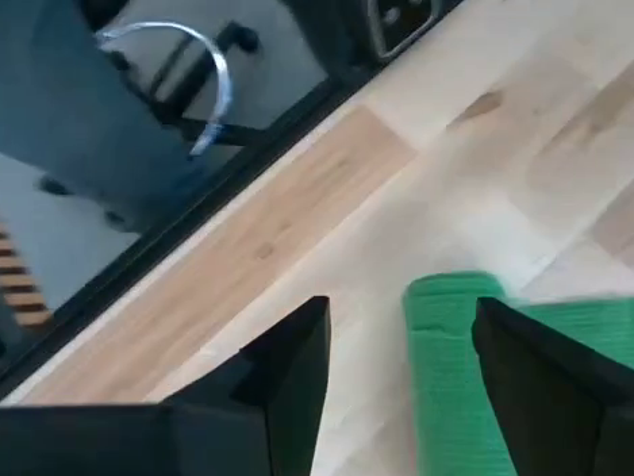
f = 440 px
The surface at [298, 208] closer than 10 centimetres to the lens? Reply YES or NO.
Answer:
NO.
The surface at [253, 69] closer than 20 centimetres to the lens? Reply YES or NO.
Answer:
NO.
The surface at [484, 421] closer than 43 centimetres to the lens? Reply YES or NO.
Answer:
YES.
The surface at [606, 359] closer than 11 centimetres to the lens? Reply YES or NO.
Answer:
YES.
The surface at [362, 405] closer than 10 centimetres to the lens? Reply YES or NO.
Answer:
NO.
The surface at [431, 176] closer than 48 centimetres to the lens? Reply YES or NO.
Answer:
YES.
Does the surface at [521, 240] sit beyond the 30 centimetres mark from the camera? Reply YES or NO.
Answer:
NO.
